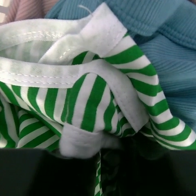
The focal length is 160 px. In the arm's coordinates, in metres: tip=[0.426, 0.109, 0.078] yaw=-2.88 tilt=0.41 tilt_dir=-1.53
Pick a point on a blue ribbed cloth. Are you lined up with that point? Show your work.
Blue ribbed cloth: at (195, 81)
Where the gripper would land: (112, 120)
Gap right in the picture ≈ 0.048 m
Gap up in the picture ≈ 0.050 m
Picture right, in the arm's axes = (cos(yaw), sin(yaw)) = (cos(-2.88), sin(-2.88)) = (-0.966, -0.259)
Picture up, in the arm's axes = (-sin(yaw), cos(yaw)) = (0.259, -0.966)
Move = gap right · picture right + gap up · picture up = 0.048 · (-0.966, -0.259) + 0.050 · (0.259, -0.966) = (-0.033, -0.061) m
Target = tip + move = (0.426, 0.109) + (-0.033, -0.061) = (0.393, 0.048) m
Distance to move = √((-0.033)² + (-0.061)²) = 0.069 m
Lined up (within 0.02 m)? 0.069 ≥ 0.02, so no
